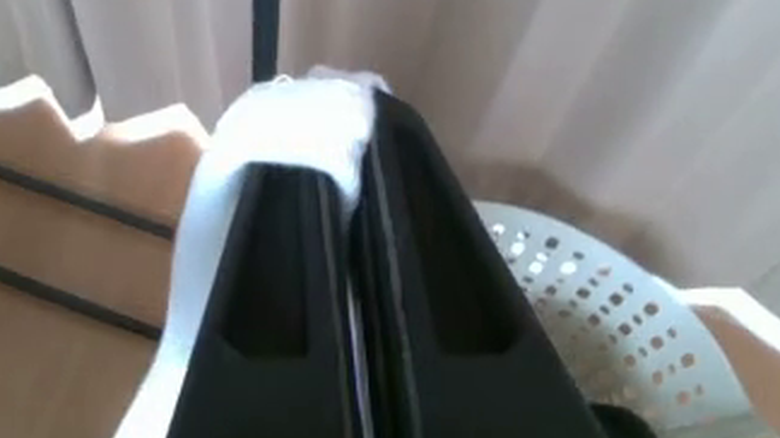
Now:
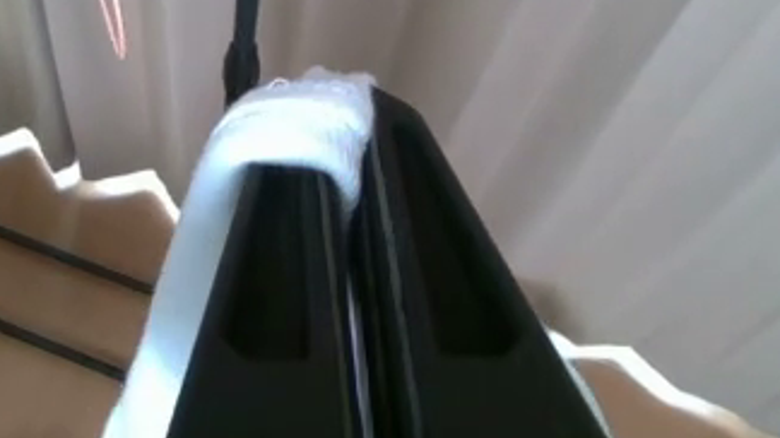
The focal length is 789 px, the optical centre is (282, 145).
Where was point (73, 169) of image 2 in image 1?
[94, 112]
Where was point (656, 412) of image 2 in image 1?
[776, 363]
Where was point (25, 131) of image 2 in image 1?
[35, 78]
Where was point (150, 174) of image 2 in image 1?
[181, 108]
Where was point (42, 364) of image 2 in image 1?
[61, 320]
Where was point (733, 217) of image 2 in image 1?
out of view
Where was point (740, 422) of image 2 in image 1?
out of view
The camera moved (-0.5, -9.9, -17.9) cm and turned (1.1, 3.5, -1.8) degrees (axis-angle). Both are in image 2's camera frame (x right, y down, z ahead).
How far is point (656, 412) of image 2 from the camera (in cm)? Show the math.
Same point in image 1: (776, 363)
Lens distortion: small
Without the rotation = (776, 363) rotated by (-1.1, -3.5, 1.8) degrees = (707, 386)
Shift in x = 707 - 656 = 51 px
Pixels from centre = 707 - 282 = 425 px
Depth = (focal length * move right - pixels from centre * move ahead) / shift = (789 * (-0.5) - 425 * (-17.9)) / 51 = (-394.5 - (-7607.5)) / 51 = 7213 / 51 = 141.4 cm
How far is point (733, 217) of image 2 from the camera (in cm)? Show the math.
Same point in image 1: out of view, so can't triangulate
Depth ~ 101.5 cm
